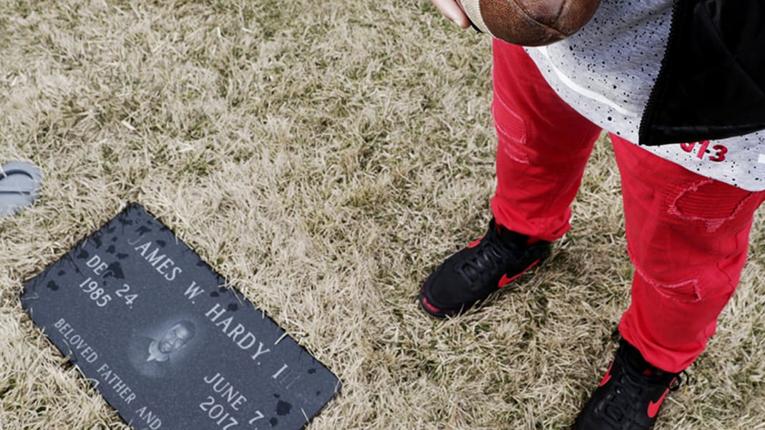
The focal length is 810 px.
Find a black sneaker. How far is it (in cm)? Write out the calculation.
Position in the image: (481, 270)
Endpoints: (421, 305), (546, 241)
Apparent size = sqrt((546 - 421)^2 + (305 - 241)^2) = 140 px
Actual size ≈ 29.6 cm
Depth = focal length * actual size / apparent size = 810 * 29.6 / 140 = 171.3 cm
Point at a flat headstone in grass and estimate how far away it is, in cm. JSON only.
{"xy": [177, 353], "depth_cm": 165.6}
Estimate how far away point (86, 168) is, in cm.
189.6
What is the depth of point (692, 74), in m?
0.926
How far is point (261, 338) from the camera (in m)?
1.682
